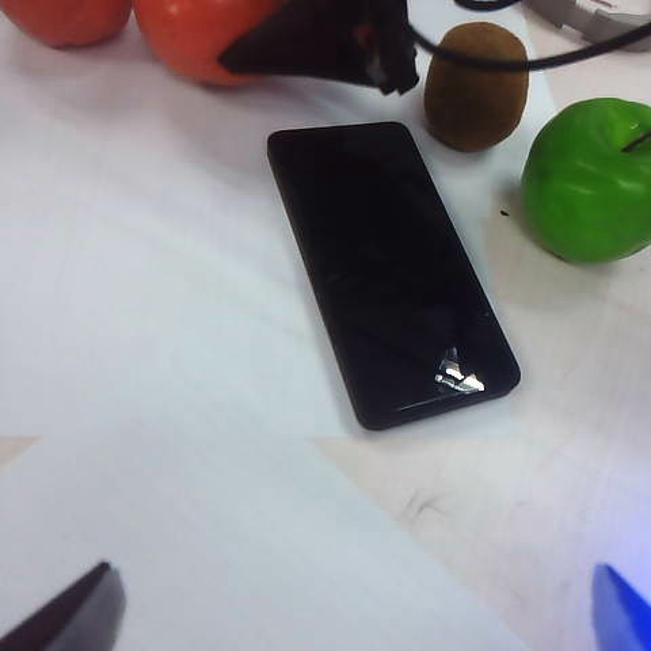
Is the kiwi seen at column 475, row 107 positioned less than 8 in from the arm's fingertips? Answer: No.
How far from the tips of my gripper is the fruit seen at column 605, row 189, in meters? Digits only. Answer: 0.239
